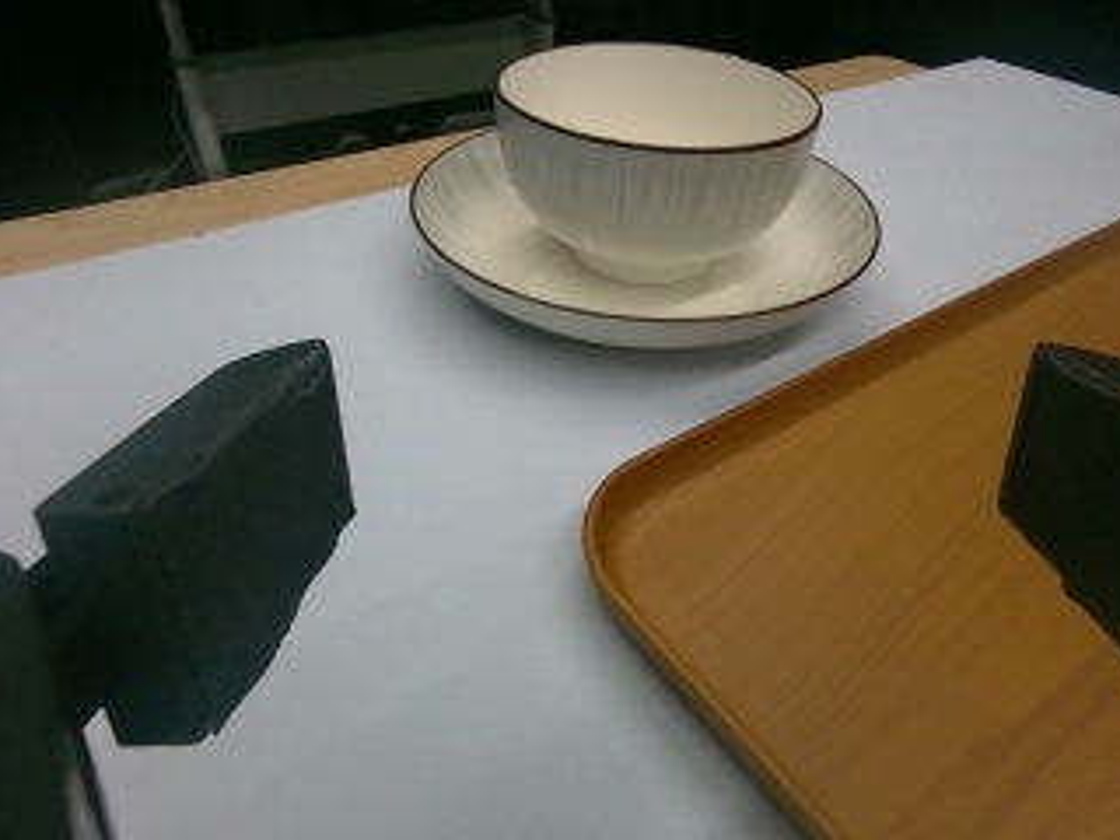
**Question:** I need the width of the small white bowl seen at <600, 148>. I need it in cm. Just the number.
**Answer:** 10.0

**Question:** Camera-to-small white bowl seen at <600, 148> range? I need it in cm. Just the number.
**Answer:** 22.9

